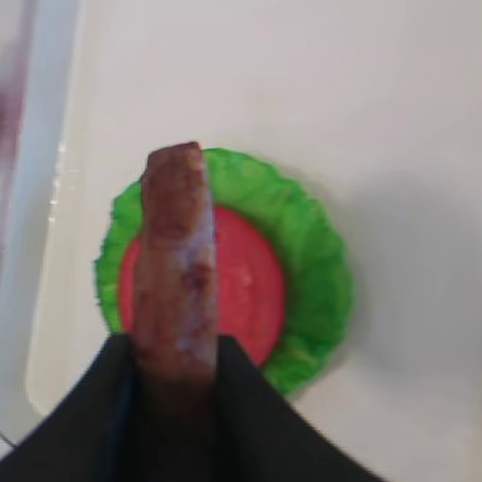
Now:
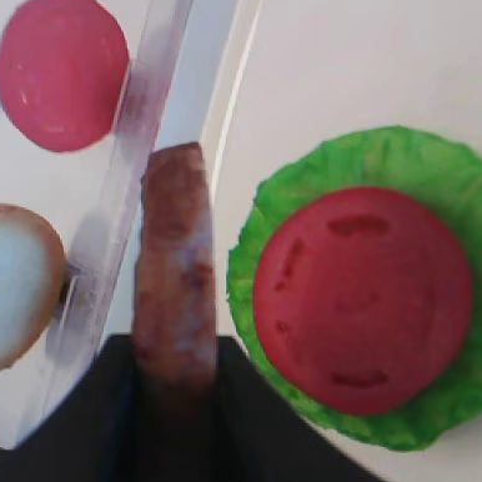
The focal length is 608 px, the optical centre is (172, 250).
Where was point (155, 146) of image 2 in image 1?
[18, 165]
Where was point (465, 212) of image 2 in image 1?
[277, 221]
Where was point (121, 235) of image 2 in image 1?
out of view
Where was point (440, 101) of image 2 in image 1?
[257, 119]
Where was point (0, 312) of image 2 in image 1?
out of view
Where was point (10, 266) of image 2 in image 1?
out of view
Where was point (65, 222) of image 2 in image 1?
out of view
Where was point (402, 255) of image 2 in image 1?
[231, 260]
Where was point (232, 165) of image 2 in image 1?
[92, 176]
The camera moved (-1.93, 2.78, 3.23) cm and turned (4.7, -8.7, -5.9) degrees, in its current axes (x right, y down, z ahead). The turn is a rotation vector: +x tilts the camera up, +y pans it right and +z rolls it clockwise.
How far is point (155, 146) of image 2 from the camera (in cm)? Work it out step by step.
Same point in image 1: (18, 165)
Lens distortion: small
Corrected for the turn = (18, 165) rotated by (-4.7, 8.7, 5.9) degrees = (121, 207)
Disparity in y = 207 - 146 = 61 px
Pixels from centre = 207 - 250 = -43 px
Depth = (focal length · move down - pixels from centre · move ahead) / disparity = (608 · 2.78 - (-43) · 3.23) / 61 = (1690.24 - (-138.89)) / 61 = 1829.13 / 61 = 30.0 cm
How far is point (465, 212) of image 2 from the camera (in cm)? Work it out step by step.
Same point in image 1: (277, 221)
Lens distortion: small
Corrected for the turn = (277, 221) rotated by (-4.7, 8.7, 5.9) degrees = (375, 287)
Disparity in x = 375 - 465 = -90 px
Pixels from centre = 375 - 172 = 203 px
Depth = (focal length · move right - pixels from centre · move ahead) / disparity = (608 · (-1.93) - 203 · 3.23) / (-90) = (-1173.44 - 655.69) / (-90) = -1829.13 / (-90) = 20.3 cm
